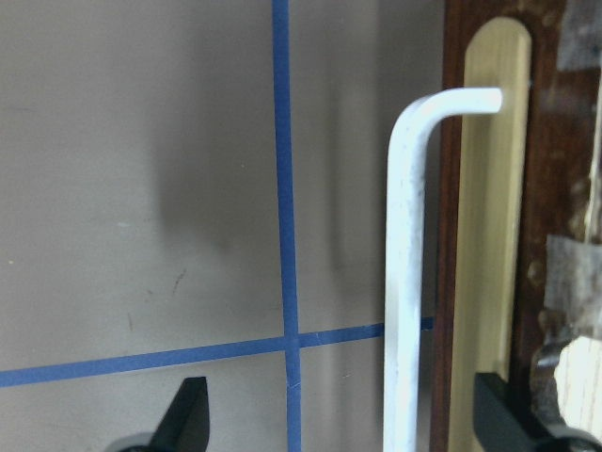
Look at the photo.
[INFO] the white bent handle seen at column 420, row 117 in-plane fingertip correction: 2.7 cm right, then 9.5 cm up
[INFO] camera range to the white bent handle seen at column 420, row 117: 14.6 cm
